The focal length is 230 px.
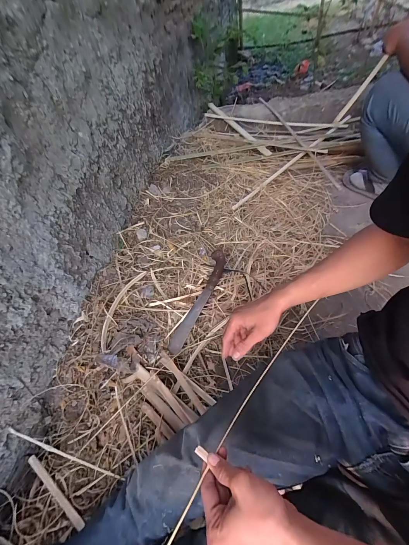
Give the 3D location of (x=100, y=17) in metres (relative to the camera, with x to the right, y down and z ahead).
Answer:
(-0.422, -1.036, 0.943)

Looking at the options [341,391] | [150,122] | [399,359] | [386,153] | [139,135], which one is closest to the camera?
[399,359]

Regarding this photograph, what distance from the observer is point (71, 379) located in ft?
2.451

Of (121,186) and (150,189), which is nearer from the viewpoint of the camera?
(121,186)

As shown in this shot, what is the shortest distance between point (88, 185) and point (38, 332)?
1.755ft

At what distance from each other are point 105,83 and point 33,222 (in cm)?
72.7

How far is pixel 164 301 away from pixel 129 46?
129.2 cm

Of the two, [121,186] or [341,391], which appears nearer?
[341,391]

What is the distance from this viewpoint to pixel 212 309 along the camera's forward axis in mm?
828

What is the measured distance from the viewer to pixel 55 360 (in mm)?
762

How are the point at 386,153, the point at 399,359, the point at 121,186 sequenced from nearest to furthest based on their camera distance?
the point at 399,359 < the point at 386,153 < the point at 121,186

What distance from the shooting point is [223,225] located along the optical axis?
1100 millimetres

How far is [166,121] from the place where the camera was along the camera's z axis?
1.616 metres

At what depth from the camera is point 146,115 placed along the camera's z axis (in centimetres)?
129.1

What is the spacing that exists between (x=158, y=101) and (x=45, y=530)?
6.300 ft

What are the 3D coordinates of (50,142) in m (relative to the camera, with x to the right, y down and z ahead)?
(-0.481, -0.406, 0.725)

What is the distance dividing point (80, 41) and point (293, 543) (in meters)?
1.370

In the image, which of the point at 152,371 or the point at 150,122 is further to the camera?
the point at 150,122

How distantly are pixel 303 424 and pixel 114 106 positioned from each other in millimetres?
1300

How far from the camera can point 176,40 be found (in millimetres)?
1834

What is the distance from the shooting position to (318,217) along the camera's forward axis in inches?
41.37

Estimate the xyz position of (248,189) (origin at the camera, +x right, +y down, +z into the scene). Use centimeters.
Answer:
(22.9, -43.5, 122.3)

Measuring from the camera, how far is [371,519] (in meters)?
0.300
